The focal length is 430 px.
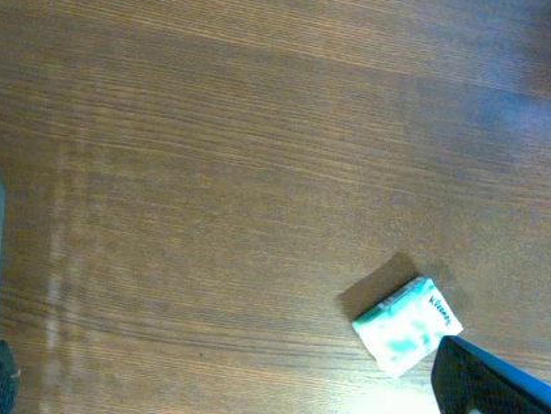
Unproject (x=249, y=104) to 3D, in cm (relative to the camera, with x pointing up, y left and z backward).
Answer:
(9.0, 2.4, -37.5)

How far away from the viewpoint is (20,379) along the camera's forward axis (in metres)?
0.343

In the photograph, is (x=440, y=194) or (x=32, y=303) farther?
(x=440, y=194)

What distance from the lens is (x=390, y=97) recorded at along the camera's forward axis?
0.396 m

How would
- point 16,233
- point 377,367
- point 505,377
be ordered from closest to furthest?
point 505,377
point 16,233
point 377,367

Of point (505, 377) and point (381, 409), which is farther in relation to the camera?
point (381, 409)

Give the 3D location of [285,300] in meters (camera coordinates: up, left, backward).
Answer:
(-0.083, -0.008, -0.380)

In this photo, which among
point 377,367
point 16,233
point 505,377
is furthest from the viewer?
point 377,367

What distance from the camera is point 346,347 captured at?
1.276 feet

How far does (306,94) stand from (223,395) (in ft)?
0.906

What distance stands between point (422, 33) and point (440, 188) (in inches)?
5.53

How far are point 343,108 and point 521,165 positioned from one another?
174mm

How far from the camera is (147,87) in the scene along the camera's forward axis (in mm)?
361

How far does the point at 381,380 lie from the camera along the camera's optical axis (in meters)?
0.394

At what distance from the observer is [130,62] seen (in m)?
0.359

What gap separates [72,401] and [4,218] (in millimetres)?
170

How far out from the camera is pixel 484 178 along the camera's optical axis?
41.0cm

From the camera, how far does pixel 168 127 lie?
36.4 cm

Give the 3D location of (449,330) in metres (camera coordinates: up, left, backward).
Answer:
(-0.104, -0.145, -0.372)

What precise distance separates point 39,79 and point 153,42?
0.103m

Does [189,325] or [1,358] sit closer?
[1,358]

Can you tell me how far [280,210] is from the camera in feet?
1.245

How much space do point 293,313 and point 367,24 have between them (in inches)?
10.50
